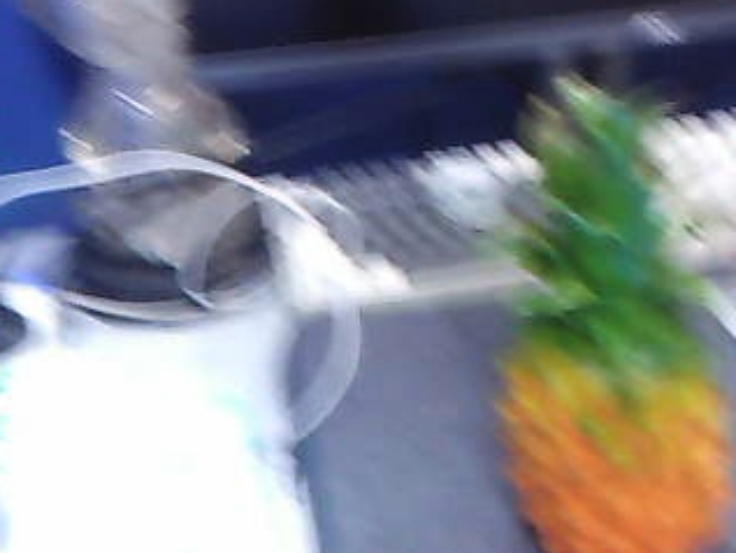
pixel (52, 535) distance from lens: 0.48 m.
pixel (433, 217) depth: 0.74 m.
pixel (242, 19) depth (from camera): 0.62 m.
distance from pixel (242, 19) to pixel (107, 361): 0.24 m.
